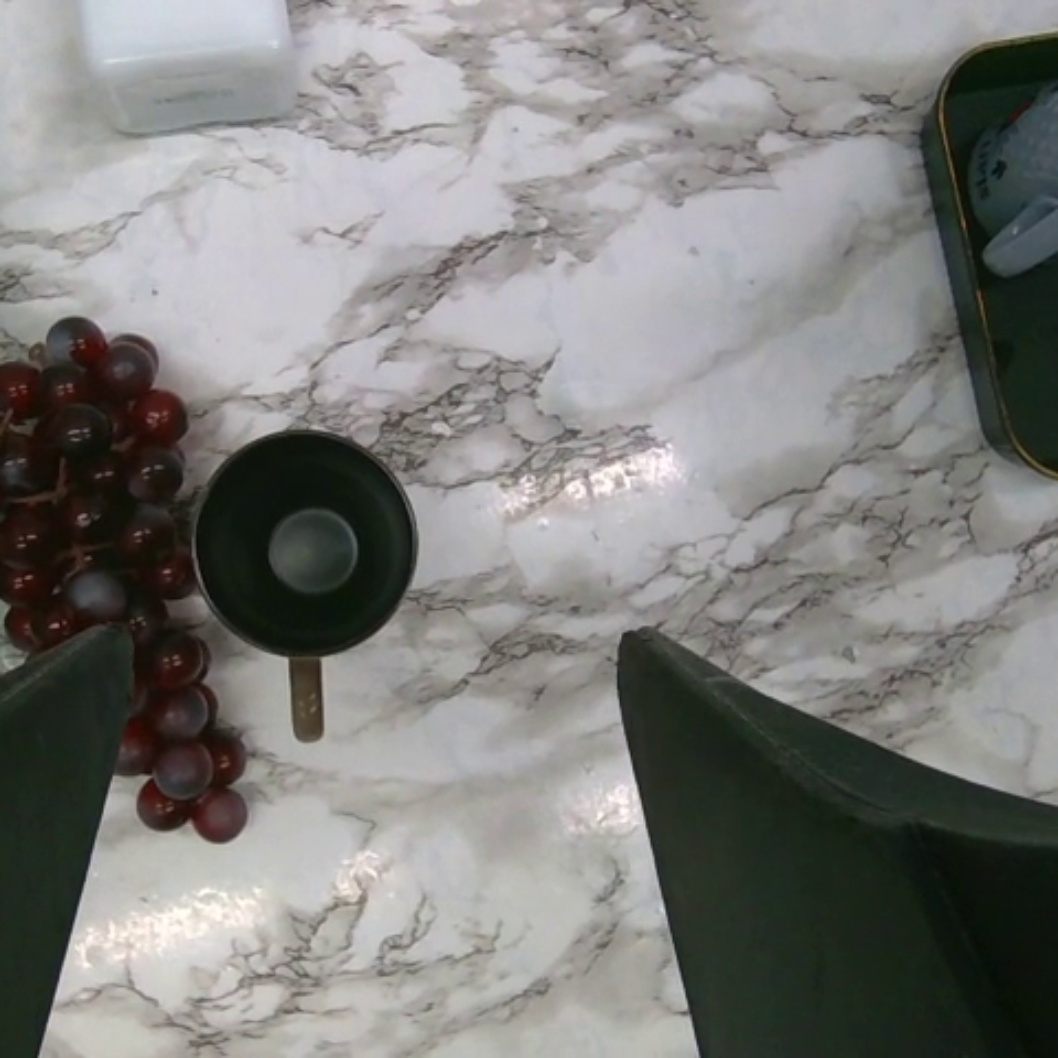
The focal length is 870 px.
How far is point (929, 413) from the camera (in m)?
0.36
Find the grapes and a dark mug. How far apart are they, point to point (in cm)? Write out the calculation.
Grapes: pixel (93, 532), depth: about 28.9 cm
Dark mug: pixel (305, 543), depth: about 33.3 cm
Gap across the image: about 6.6 cm
Depth gap = 33.3 - 28.9 = 4.4 cm
Straight-line distance = sqrt(gap across the image^2 + depth gap^2) = sqrt(6.6^2 + 4.4^2) = 7.9 cm
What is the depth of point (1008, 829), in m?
0.06
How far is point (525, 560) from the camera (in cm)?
34.8
